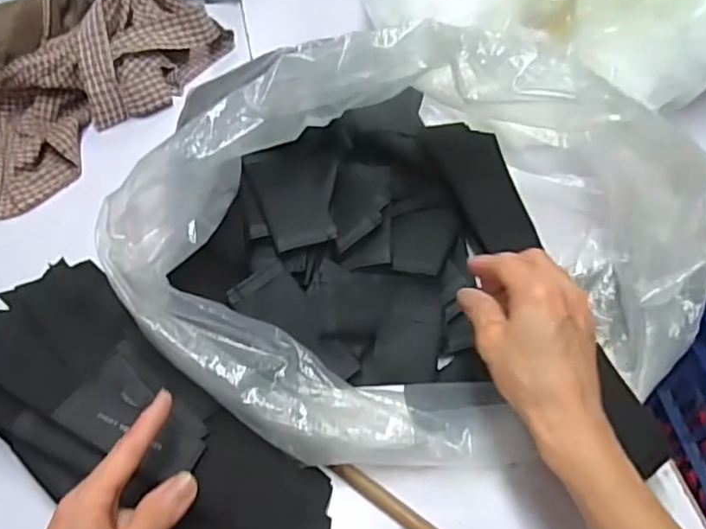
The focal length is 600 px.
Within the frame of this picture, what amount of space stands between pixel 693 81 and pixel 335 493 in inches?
19.07

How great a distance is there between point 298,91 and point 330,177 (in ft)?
0.24

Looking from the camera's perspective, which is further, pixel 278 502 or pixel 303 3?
pixel 303 3

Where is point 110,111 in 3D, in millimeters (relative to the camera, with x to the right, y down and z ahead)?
(-262, -166, 637)

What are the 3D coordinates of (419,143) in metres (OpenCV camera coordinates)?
(0.057, -0.106, 0.536)

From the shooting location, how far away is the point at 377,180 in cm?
51.6

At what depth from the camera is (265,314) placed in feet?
1.43

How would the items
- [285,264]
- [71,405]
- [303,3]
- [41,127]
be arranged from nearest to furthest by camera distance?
[71,405] → [285,264] → [41,127] → [303,3]

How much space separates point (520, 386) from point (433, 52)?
0.23m

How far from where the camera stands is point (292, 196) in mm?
481

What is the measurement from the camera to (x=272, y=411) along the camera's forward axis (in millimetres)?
403

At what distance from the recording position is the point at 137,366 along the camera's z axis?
1.439 ft

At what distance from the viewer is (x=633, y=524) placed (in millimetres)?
305

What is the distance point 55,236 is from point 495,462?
452mm

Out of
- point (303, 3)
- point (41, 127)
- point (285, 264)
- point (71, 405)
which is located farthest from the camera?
point (303, 3)

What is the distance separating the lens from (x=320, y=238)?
464 millimetres

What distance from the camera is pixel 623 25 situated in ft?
1.84

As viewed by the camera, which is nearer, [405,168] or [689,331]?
[689,331]

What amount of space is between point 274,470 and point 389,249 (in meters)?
0.19

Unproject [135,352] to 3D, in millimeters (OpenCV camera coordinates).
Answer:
(-167, 67, 448)

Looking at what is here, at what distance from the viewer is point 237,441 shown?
42.9 cm

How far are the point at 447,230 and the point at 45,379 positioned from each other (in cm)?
34.0

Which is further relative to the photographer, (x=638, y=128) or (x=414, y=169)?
(x=414, y=169)
